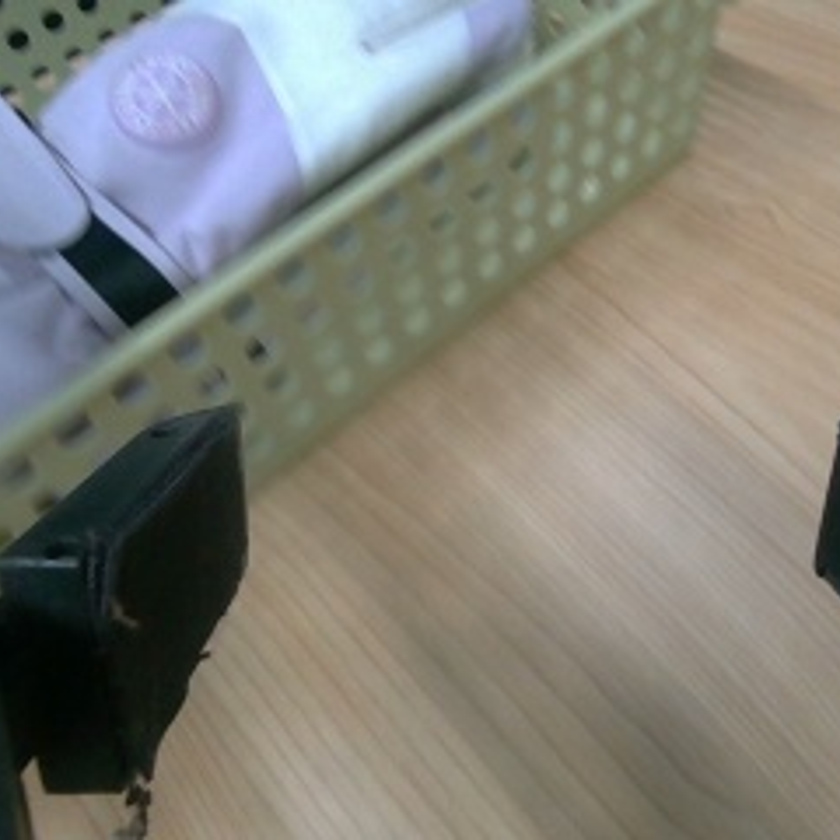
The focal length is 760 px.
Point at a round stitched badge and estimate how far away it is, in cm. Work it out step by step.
Pixel: (166, 96)
Edge pixels: (113, 99), (218, 99)
Apparent size = 218 - 113 = 105 px
True size ≈ 3.0 cm
Distance = focal length * true size / apparent size = 760 * 3.0 / 105 = 21.7 cm
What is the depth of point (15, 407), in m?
0.19
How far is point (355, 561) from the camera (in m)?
0.21
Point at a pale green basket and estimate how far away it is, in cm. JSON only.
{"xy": [379, 271], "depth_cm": 19.8}
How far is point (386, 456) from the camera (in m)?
0.23
